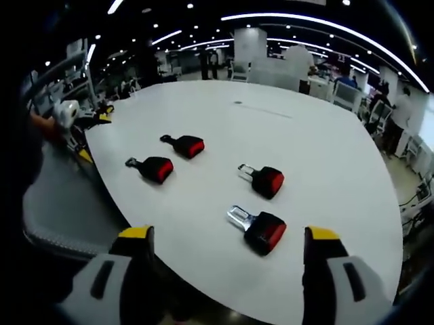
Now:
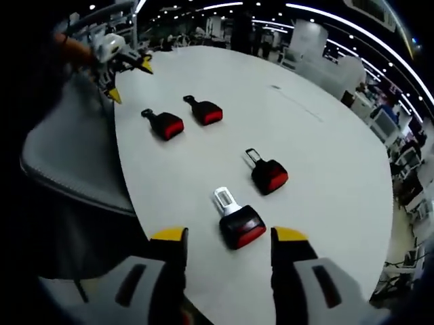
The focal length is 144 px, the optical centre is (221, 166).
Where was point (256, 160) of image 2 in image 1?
[250, 172]
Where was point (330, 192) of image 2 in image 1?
[323, 173]
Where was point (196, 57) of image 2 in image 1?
[155, 97]
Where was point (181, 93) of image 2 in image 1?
[155, 135]
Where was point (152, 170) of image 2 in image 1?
[159, 215]
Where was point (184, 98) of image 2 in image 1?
[161, 139]
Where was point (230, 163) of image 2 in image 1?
[228, 184]
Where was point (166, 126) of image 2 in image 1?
[158, 170]
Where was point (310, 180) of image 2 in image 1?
[302, 171]
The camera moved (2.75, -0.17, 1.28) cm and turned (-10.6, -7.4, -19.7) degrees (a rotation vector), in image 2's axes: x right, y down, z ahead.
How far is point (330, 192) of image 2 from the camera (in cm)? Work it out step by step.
In image 1: (323, 173)
Lens distortion: too large to triangulate
Depth ≈ 23.3 cm
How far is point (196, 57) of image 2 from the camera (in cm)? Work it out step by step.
In image 1: (155, 97)
Lens distortion: too large to triangulate
Depth ≈ 78.5 cm
